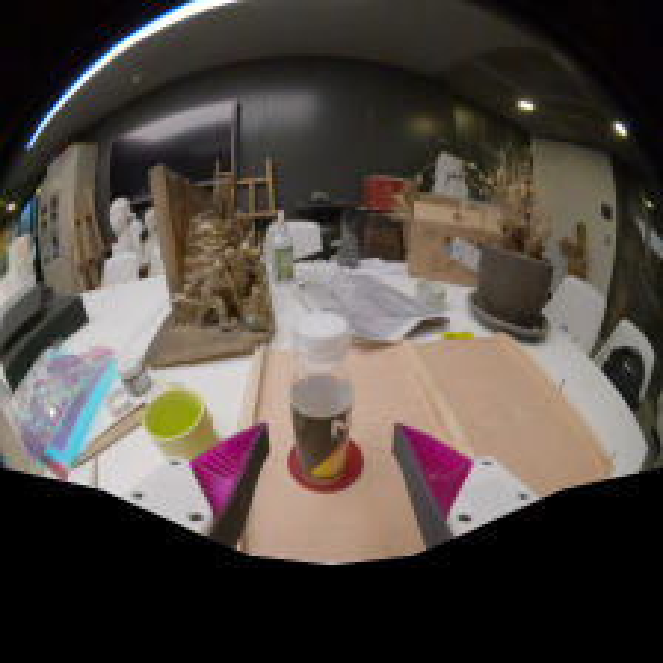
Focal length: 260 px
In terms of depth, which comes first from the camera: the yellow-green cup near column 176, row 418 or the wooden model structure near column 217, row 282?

the yellow-green cup

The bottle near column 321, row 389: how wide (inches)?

approx. 2 in

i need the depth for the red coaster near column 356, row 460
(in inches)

approx. 11 in

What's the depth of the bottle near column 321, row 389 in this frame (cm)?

approx. 18 cm

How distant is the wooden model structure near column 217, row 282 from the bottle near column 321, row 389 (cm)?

approx. 37 cm

